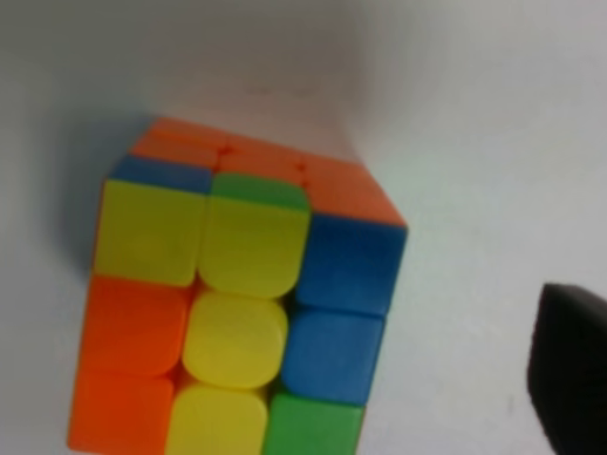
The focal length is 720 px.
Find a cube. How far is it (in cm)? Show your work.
Pixel: (332, 346)
Edge pixels: (287, 346), (375, 364)
Apparent span = sqrt((375 - 287)**2 + (364 - 346)**2) = 90 px
Physical span ~ 1.8 cm
Depth = focal length * physical span / apparent span = 720 * 1.8 / 90 = 14.4 cm
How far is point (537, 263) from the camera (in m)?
0.206
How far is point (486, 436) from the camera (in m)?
0.220
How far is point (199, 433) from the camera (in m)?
0.141
